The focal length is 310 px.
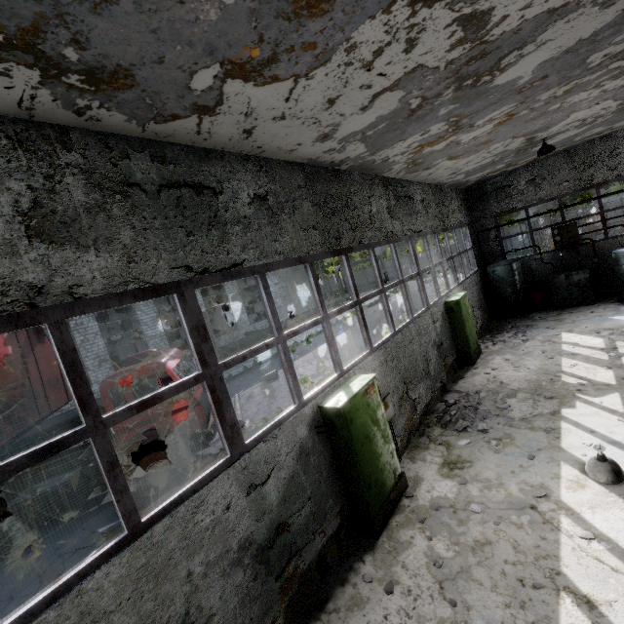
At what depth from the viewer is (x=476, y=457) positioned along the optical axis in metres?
6.68

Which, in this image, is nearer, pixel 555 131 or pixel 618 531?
pixel 618 531

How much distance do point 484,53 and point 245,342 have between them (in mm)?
25735

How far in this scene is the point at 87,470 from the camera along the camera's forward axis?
8.73 meters

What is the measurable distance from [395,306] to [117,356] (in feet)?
105

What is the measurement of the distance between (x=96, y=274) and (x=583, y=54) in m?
7.95

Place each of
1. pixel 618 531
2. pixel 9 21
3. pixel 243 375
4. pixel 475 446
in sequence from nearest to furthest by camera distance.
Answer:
pixel 9 21 → pixel 618 531 → pixel 475 446 → pixel 243 375

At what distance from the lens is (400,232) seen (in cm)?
934

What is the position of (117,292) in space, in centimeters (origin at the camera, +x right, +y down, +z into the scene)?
(-212, -22, 339)

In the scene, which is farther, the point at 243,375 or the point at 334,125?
the point at 243,375

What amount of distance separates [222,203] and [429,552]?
6.28 metres

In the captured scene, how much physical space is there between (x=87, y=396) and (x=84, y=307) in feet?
2.92

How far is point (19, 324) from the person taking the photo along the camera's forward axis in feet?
9.20

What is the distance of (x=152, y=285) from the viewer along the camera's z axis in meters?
3.69

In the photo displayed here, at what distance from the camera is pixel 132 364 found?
9.49m

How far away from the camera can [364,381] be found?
19.6 ft

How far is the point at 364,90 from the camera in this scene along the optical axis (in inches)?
168

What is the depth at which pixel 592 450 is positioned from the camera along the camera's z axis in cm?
596

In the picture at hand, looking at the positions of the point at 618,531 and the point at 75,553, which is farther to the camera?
the point at 75,553

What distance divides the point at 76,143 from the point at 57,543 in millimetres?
10155

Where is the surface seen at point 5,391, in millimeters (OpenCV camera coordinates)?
(-7624, 1976, 7758)

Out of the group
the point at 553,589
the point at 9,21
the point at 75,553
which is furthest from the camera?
the point at 75,553

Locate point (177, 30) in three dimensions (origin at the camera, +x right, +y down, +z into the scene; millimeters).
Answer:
(-1104, -2316, 2568)
